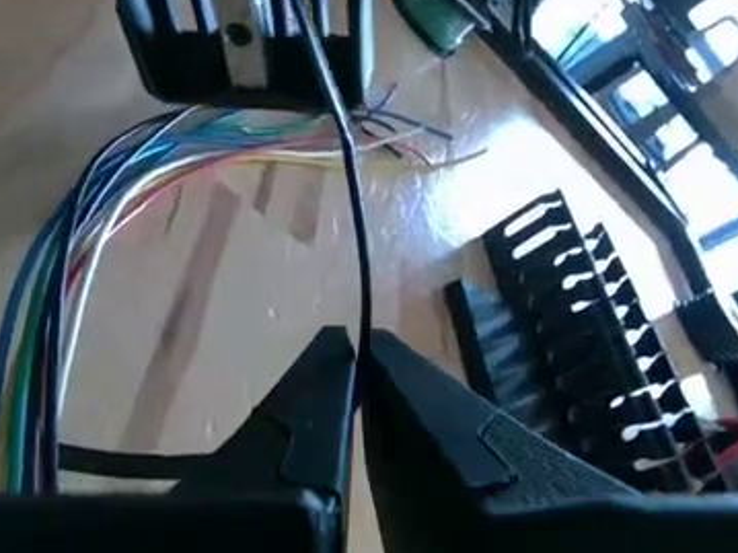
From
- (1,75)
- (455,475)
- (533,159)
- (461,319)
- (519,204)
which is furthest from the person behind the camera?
(533,159)

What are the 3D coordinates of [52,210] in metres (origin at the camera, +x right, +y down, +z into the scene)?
(-0.080, -0.016, 0.160)

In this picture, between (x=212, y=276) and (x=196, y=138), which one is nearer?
(x=212, y=276)

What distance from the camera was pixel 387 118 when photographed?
13.53 inches

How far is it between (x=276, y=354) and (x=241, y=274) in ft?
0.089

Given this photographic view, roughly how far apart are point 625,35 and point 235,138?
101.21 inches

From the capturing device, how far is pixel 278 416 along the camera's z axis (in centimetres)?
7.2

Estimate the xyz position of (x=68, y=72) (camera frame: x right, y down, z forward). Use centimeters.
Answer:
(-8.9, -6.0, 18.6)

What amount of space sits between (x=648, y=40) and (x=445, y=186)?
2306 millimetres

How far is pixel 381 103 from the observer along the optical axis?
0.348 metres

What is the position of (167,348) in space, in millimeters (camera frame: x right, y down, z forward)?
(-51, 18, 167)

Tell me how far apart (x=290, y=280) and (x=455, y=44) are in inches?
12.61

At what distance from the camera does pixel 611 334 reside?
294 millimetres

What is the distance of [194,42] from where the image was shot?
15.7cm

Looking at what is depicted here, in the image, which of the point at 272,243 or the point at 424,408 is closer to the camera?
the point at 424,408

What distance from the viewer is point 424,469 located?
0.071 meters

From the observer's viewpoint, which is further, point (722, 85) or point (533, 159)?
point (722, 85)

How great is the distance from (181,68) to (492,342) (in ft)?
0.585

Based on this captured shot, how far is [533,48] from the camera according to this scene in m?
0.631

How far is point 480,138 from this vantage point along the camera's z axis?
0.437 metres

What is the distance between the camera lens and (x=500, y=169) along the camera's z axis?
437 millimetres

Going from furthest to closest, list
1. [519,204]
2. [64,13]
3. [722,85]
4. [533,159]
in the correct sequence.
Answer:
1. [722,85]
2. [533,159]
3. [519,204]
4. [64,13]

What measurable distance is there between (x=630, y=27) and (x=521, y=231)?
244.4cm
